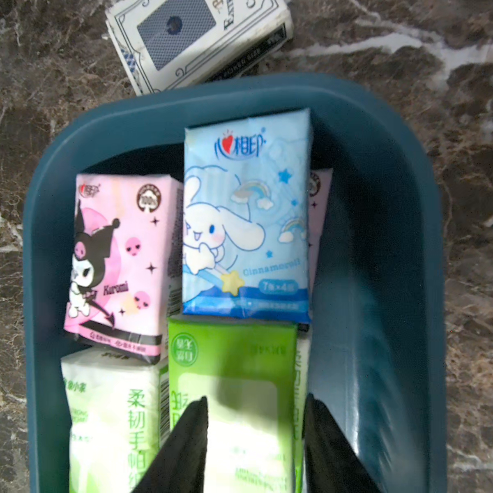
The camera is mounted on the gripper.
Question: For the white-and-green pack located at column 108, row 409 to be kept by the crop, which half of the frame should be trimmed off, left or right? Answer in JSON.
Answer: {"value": "right"}

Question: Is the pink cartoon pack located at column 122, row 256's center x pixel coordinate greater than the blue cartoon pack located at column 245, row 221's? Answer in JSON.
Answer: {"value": "no"}

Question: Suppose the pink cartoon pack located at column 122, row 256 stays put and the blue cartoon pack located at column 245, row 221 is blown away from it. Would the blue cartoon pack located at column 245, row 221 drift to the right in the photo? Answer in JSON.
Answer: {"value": "yes"}

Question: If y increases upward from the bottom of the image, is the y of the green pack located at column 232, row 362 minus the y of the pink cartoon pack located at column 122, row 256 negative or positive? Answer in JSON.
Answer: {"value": "negative"}

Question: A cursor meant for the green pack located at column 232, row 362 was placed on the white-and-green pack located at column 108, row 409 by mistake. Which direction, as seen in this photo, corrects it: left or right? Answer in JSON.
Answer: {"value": "right"}

